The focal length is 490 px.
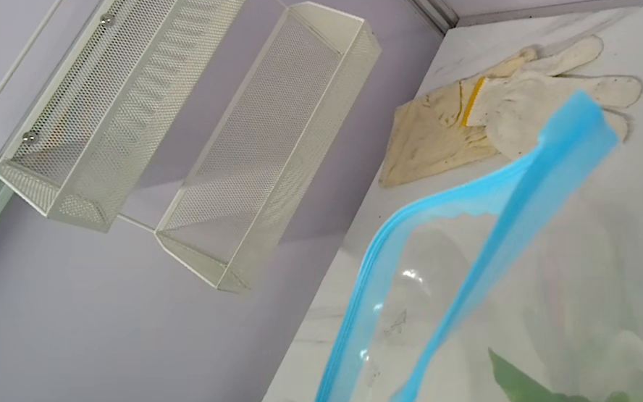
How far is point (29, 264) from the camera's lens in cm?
60.1

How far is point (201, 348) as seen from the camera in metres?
0.71

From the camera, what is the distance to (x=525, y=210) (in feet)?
0.28

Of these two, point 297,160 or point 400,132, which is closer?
point 297,160

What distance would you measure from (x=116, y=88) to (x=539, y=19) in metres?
0.52

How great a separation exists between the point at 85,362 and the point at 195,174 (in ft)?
0.81

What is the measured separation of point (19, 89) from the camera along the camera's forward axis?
55.7 cm

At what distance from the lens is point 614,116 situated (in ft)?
1.44

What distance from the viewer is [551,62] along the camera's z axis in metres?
0.53

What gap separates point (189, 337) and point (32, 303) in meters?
0.18

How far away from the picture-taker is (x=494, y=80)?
1.892 feet

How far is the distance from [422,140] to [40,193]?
440 millimetres

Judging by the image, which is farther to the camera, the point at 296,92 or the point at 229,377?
the point at 229,377

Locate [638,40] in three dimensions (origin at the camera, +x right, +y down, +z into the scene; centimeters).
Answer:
(33.2, -15.7, 46.0)

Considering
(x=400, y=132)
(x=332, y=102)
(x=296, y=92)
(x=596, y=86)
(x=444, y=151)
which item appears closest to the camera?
(x=596, y=86)

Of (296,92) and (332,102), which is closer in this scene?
(332,102)

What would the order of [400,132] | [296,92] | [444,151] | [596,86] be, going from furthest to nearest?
[400,132] → [296,92] → [444,151] → [596,86]

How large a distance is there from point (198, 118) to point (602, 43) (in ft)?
1.59

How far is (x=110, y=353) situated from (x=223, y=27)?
0.41m

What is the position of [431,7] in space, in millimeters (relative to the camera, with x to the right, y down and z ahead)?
(179, -293, 752)

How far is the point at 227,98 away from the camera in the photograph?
2.113 ft

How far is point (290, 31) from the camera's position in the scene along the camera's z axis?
2.132 feet

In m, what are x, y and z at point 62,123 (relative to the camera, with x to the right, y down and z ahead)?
(-0.273, -0.081, 0.567)
